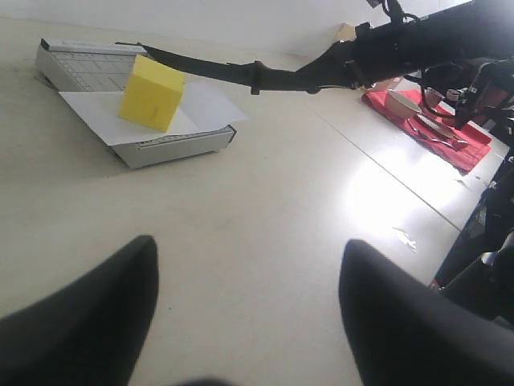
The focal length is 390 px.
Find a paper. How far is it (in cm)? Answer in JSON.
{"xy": [204, 112], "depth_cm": 56.9}
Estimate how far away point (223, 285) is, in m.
0.394
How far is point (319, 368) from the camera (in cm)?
37.3
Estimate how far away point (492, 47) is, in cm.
39.9
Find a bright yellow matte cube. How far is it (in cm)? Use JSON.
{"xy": [154, 90], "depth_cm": 45.2}
